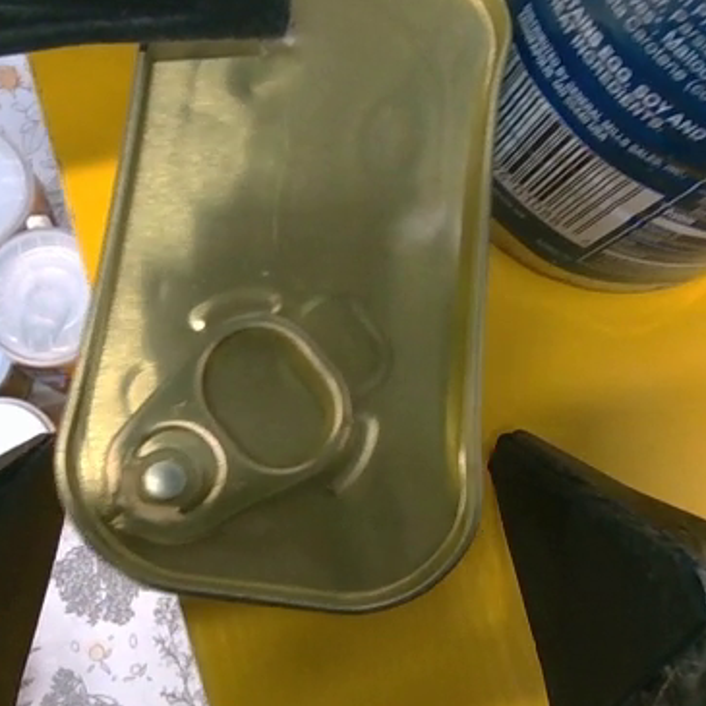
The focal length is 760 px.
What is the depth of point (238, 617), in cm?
14.1
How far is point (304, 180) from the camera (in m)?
0.10
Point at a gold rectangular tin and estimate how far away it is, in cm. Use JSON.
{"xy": [269, 441], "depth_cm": 9.6}
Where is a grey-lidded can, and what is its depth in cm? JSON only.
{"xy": [699, 101], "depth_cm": 9.7}
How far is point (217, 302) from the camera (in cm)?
9.9
